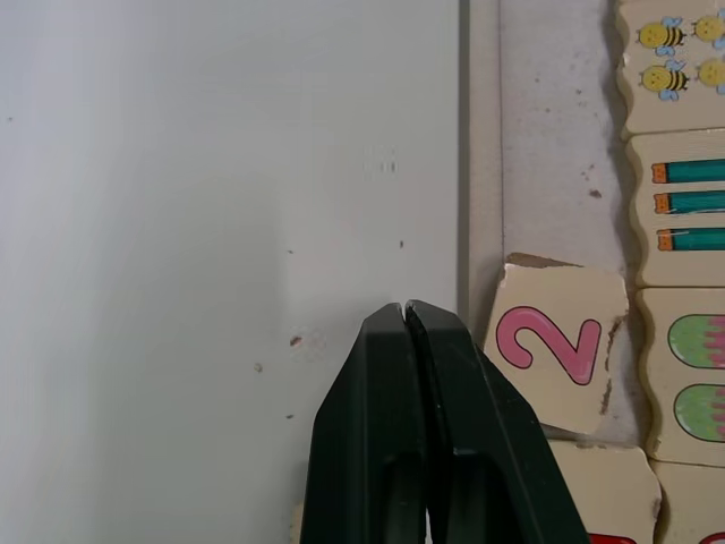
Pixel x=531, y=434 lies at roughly 6 cm from the camera.
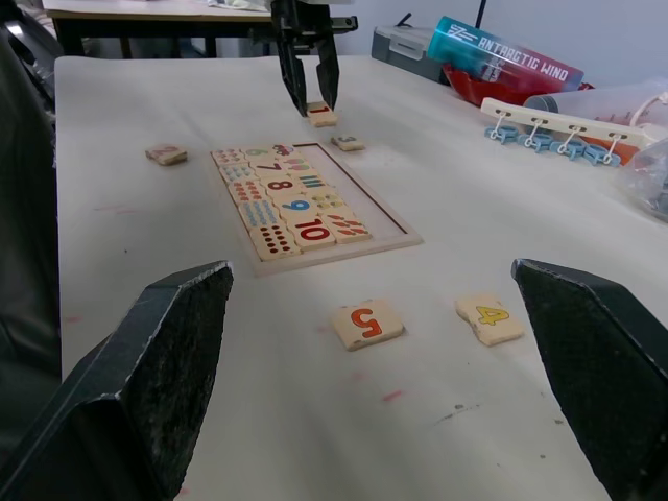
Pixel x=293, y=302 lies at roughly 25 cm from the camera.
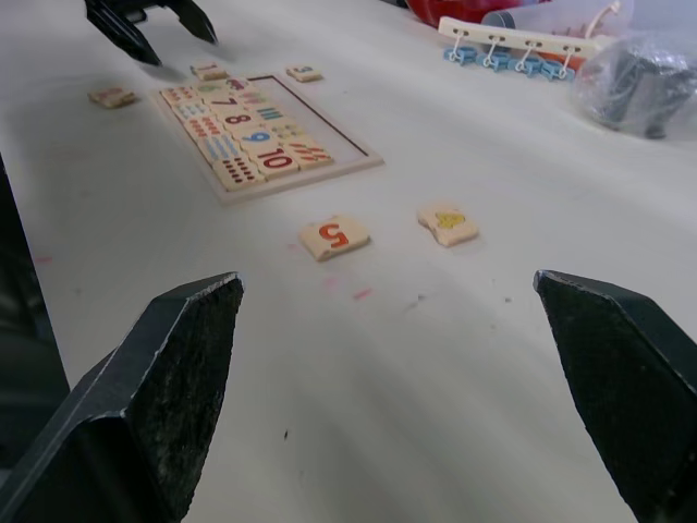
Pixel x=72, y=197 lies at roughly 27 cm from the camera.
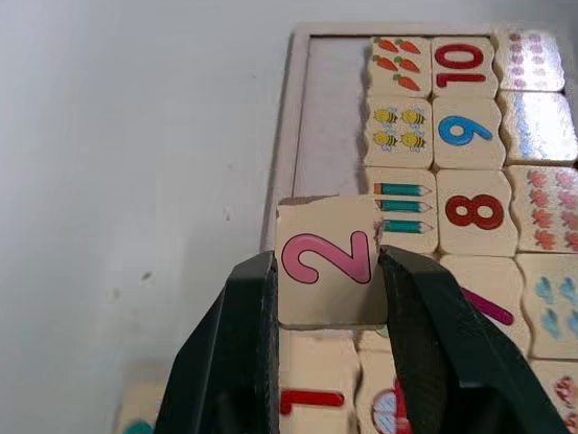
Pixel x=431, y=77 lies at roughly 18 cm from the camera.
